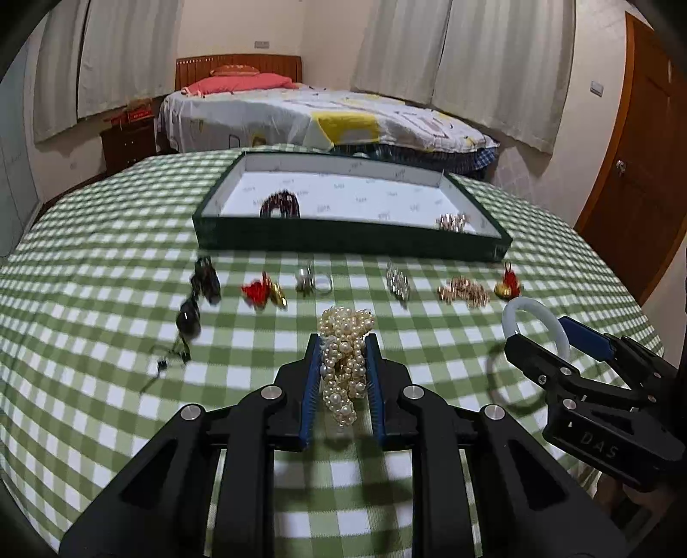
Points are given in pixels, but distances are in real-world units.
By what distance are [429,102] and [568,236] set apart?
5.372 feet

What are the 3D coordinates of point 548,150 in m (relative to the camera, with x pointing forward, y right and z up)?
(1.119, 1.262, 0.775)

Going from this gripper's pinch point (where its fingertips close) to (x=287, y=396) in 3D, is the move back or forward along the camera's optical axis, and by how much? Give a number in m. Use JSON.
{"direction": "back", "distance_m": 0.056}

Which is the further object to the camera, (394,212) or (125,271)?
(394,212)

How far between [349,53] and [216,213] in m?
2.537

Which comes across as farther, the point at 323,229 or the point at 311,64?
the point at 311,64

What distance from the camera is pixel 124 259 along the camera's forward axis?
7.78 inches

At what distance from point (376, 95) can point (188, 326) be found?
2215 millimetres

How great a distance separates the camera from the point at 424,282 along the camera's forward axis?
23.1cm

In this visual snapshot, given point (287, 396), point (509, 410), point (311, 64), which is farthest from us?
point (311, 64)

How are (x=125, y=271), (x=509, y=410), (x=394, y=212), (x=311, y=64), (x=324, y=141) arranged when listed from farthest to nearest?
(x=311, y=64) → (x=324, y=141) → (x=394, y=212) → (x=125, y=271) → (x=509, y=410)

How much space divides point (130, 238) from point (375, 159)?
1.192 ft

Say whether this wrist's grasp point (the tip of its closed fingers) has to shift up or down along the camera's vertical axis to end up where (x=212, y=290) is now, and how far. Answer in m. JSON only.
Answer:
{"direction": "up", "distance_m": 0.025}

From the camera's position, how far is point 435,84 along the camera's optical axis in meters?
1.442

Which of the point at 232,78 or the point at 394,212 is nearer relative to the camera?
the point at 394,212

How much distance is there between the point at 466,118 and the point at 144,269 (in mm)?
1860

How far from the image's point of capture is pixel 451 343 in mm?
182

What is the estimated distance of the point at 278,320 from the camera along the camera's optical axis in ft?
0.587

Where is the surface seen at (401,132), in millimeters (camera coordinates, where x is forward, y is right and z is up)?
(742, 183, 461)

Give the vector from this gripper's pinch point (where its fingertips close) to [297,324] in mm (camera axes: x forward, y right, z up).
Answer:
(49, -32, 2)

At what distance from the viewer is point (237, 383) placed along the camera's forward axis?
0.139 meters

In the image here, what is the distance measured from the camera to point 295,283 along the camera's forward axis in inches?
8.24

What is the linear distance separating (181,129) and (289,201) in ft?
5.107

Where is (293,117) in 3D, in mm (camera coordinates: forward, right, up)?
(558, -122, 391)

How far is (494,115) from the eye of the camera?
121.5 cm

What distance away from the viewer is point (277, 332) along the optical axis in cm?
17.2

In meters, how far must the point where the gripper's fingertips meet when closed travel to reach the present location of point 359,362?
0.022
